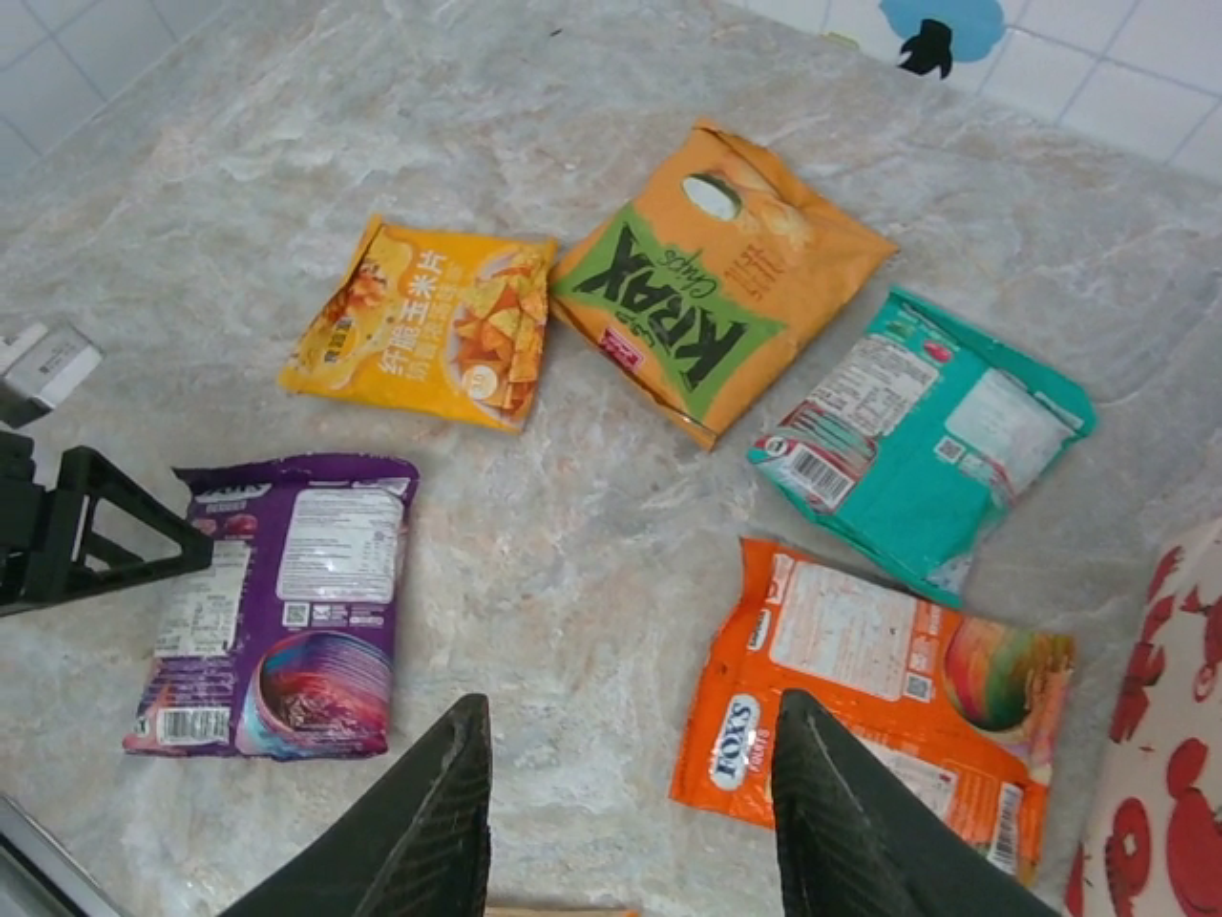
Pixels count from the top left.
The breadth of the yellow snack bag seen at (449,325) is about 0.14m.
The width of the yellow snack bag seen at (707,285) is 0.16m.
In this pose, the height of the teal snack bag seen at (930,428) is 0.03m.
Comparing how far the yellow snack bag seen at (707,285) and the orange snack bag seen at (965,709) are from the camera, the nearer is the orange snack bag.
